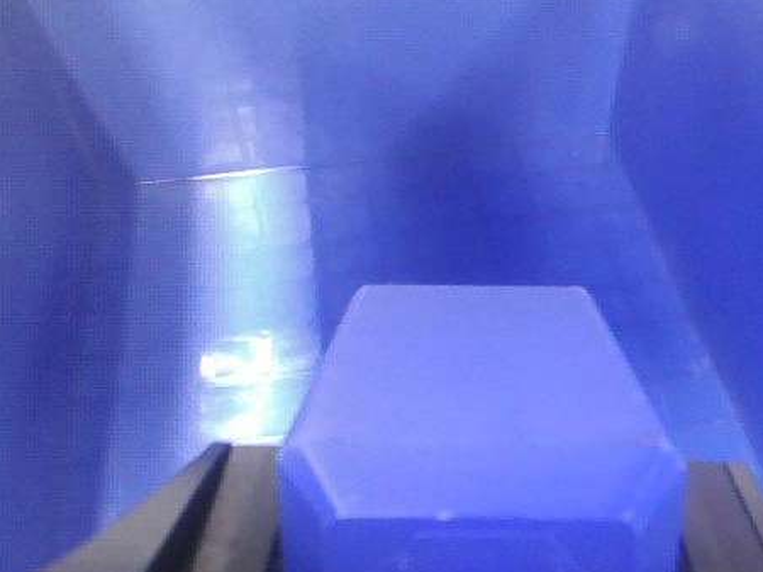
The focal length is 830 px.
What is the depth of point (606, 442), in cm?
8.8
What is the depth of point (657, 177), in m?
0.45
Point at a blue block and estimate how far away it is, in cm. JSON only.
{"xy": [482, 472], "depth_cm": 8.4}
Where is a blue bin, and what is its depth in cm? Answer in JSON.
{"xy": [185, 153], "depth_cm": 47.9}
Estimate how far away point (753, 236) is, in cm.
35.8
